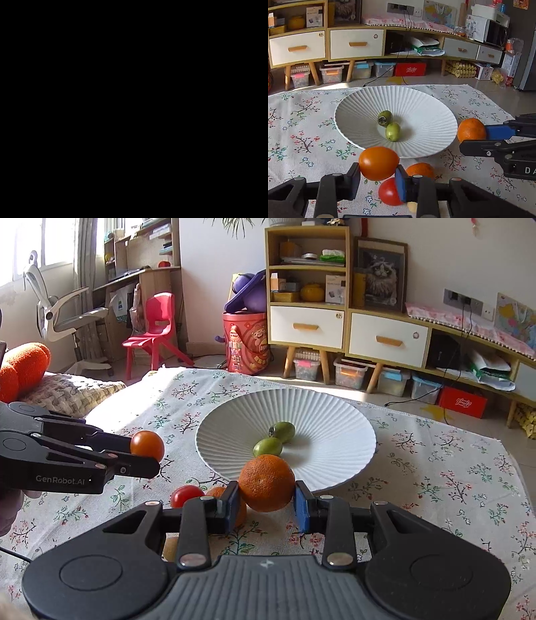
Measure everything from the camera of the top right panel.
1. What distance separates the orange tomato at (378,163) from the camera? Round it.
Somewhere near 13 cm.
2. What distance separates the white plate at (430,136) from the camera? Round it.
Somewhere near 29 cm.
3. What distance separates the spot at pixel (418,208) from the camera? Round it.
Somewhere near 7 cm.
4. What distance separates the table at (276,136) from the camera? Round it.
Somewhere near 25 cm.
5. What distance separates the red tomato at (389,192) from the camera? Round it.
Somewhere near 18 cm.
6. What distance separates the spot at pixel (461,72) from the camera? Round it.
Somewhere near 165 cm.
